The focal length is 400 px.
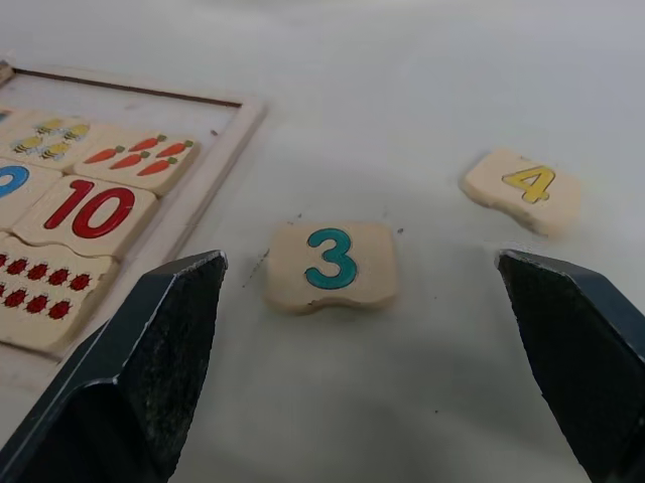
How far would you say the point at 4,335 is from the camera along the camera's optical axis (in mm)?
98

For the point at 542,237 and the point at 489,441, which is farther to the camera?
the point at 542,237

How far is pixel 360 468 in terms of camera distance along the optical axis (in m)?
0.08

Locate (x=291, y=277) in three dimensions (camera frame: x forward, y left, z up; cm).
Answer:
(10.9, 0.9, -1.0)

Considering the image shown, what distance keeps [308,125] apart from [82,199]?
0.278ft

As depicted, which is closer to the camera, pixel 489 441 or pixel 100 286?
pixel 489 441

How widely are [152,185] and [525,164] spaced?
5.04 inches

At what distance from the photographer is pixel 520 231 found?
121 millimetres

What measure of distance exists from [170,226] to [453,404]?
0.307 ft

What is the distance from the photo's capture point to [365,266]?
4.35 inches

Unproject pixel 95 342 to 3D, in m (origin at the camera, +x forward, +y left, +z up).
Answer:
(0.060, 0.035, -0.016)

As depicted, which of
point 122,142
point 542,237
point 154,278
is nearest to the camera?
point 154,278

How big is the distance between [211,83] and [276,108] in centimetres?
3.7

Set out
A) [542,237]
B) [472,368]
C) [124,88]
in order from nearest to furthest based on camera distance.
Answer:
1. [472,368]
2. [542,237]
3. [124,88]

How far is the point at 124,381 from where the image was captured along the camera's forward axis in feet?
0.18

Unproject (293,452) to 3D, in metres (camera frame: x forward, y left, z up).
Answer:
(0.085, 0.006, -0.046)

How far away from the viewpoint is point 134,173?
0.13 metres

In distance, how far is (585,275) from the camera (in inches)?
2.91

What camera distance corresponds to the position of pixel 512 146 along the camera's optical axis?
0.15 metres

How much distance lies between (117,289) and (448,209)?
0.10m

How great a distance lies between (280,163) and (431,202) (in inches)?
2.16

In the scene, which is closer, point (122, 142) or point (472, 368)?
point (472, 368)

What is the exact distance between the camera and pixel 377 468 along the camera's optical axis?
0.274ft
